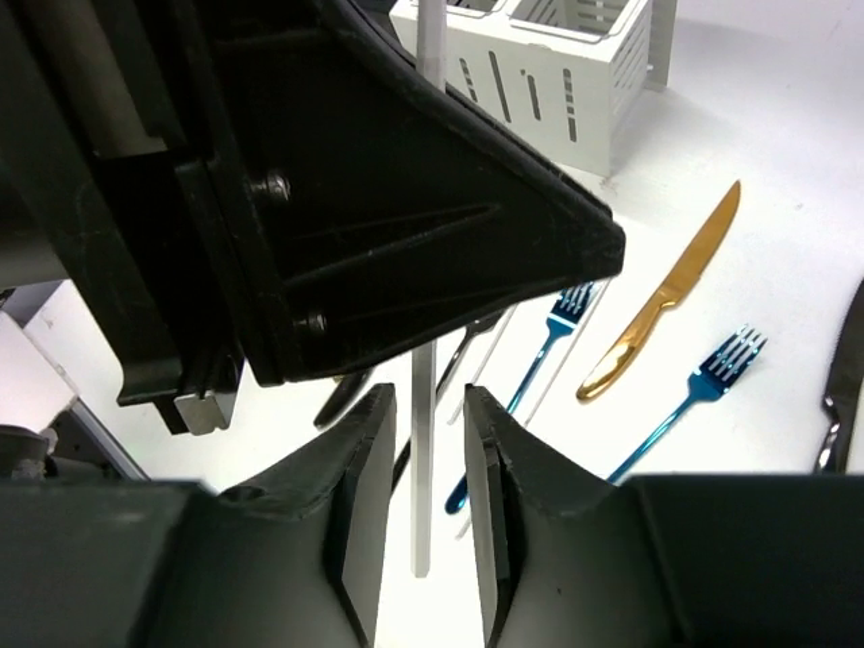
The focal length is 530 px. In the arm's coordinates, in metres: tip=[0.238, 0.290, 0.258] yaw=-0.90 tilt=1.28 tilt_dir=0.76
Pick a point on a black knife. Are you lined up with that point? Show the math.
Black knife: at (847, 365)
Going straight down, the gripper lands at: (427, 396)
Error right in the picture ≈ 0.208 m
Error up in the picture ≈ 0.072 m
Picture right, in the arm's axes = (cos(yaw), sin(yaw)) = (cos(-0.90), sin(-0.90)) = (0.622, -0.783)
Picture up, in the arm's axes = (-sin(yaw), cos(yaw)) = (0.783, 0.622)
Move = error right · picture right + error up · picture up = 0.208 · (0.622, -0.783) + 0.072 · (0.783, 0.622) = (0.186, -0.118) m
Target = tip + move = (0.238, 0.290) + (0.186, -0.118) = (0.424, 0.172) m
Distance to move = √(0.186² + (-0.118)²) = 0.220 m
Lined up (within 0.02 m)? 0.220 ≥ 0.02, so no
